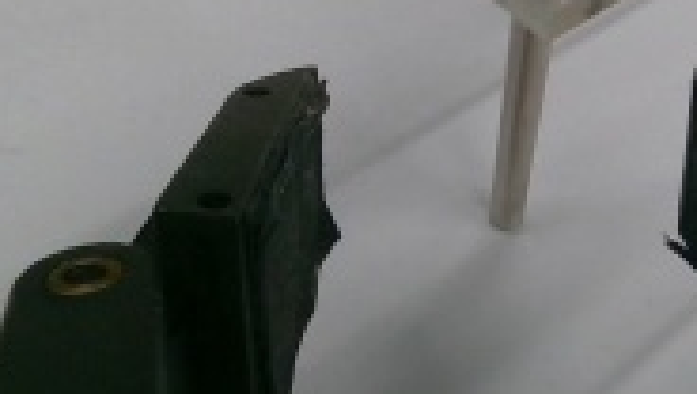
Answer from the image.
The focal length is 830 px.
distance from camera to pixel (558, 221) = 14.5 centimetres
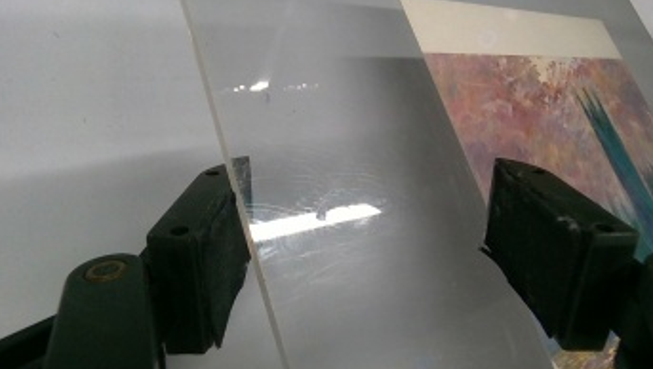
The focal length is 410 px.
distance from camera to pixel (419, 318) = 12.1 centimetres
